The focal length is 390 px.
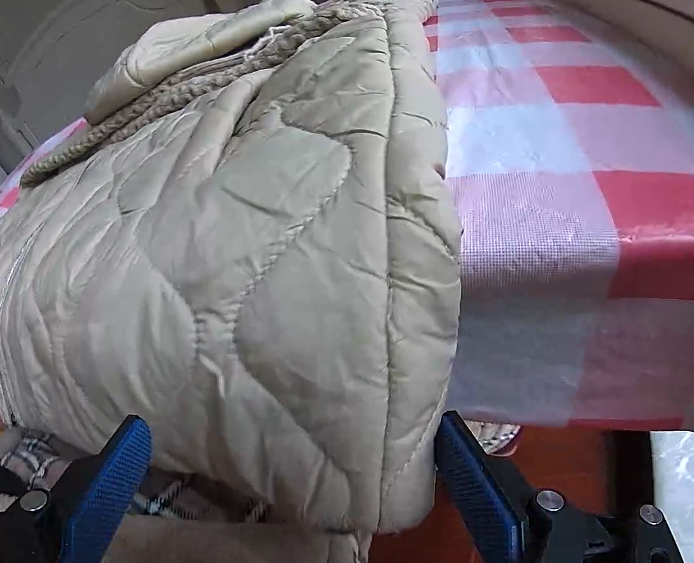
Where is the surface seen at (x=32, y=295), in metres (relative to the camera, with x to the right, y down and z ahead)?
(-0.157, 0.003, 0.154)

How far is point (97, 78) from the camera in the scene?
129.0 centimetres

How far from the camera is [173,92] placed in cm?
29.5

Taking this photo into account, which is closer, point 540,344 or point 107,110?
point 540,344

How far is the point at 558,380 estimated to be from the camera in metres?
0.120

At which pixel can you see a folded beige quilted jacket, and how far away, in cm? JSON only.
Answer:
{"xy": [226, 253], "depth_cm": 10.7}

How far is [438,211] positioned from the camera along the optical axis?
0.094 metres

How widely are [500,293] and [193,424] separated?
99mm

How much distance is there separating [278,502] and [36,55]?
2.054 metres

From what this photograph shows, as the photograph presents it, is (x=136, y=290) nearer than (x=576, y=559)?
No

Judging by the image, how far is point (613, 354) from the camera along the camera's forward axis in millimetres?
108

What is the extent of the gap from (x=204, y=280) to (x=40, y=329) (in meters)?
0.111

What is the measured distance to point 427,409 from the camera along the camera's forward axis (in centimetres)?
9.2

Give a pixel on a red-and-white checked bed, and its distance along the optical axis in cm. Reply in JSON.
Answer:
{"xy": [578, 150], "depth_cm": 12.1}

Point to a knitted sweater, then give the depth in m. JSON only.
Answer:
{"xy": [162, 93], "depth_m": 0.300}

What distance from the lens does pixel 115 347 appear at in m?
0.116

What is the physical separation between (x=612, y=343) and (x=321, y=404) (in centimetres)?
9.4

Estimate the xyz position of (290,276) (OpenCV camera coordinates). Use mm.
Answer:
(-14, -1, 98)

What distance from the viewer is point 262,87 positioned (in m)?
0.182
